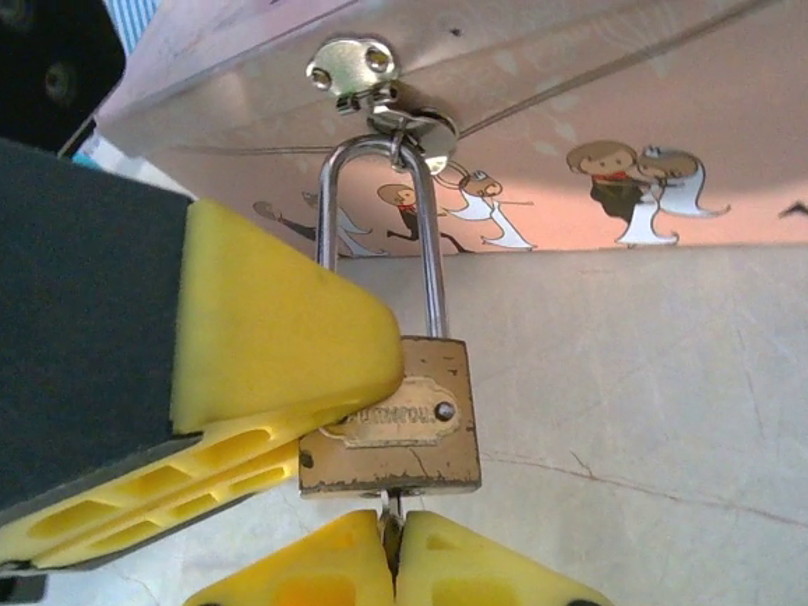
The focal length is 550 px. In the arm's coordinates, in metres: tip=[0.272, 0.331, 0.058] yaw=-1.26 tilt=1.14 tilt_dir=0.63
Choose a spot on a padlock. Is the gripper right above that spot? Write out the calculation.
Padlock: at (391, 419)
Where the gripper would land: (394, 544)
Gap right in the image ≈ 0.009 m
Gap up in the image ≈ 0.016 m
Image right, in the arm's axes = (cos(yaw), sin(yaw)) = (cos(-1.26), sin(-1.26)) = (0.306, -0.952)
Image up, in the arm's axes = (-sin(yaw), cos(yaw)) = (0.952, 0.306)
Move = gap right * image right + gap up * image up = 0.009 * (0.306, -0.952) + 0.016 * (0.952, 0.306) = (0.018, -0.004) m
New position = tip + move = (0.272, 0.331) + (0.018, -0.004) = (0.290, 0.327) m
Length of the move = sqrt(0.018^2 + (-0.004)^2) = 0.018 m
Lined up (within 0.02 m)? 0.018 < 0.02, so yes
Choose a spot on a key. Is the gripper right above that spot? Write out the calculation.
Key: at (391, 514)
Where the gripper would land: (394, 544)
Gap right in the image ≈ 0.003 m
Gap up in the image ≈ 0.003 m
Image right, in the arm's axes = (cos(yaw), sin(yaw)) = (cos(-1.26), sin(-1.26)) = (0.306, -0.952)
Image up, in the arm's axes = (-sin(yaw), cos(yaw)) = (0.952, 0.306)
Move = gap right * image right + gap up * image up = 0.003 * (0.306, -0.952) + 0.003 * (0.952, 0.306) = (0.004, -0.002) m
New position = tip + move = (0.272, 0.331) + (0.004, -0.002) = (0.276, 0.329) m
Length of the move = sqrt(0.004^2 + (-0.002)^2) = 0.004 m
Lined up (within 0.02 m)? 0.004 < 0.02, so yes
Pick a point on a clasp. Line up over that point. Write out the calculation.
Clasp: at (364, 67)
Where the gripper would land: (394, 544)
Gap right in the image ≈ 0.016 m (measured parallel to the ground, though from here the point appears left of the landing spot)
Gap up in the image ≈ 0.085 m
Image right, in the arm's axes = (cos(yaw), sin(yaw)) = (cos(-1.26), sin(-1.26)) = (0.306, -0.952)
Image up, in the arm's axes = (-sin(yaw), cos(yaw)) = (0.952, 0.306)
Move = gap right * image right + gap up * image up = 0.016 * (0.306, -0.952) + 0.085 * (0.952, 0.306) = (0.086, 0.011) m
New position = tip + move = (0.272, 0.331) + (0.086, 0.011) = (0.358, 0.342) m
Length of the move = sqrt(0.086^2 + 0.011^2) = 0.087 m
Lined up before the move (within 0.02 m)? 0.087 >= 0.02, so no
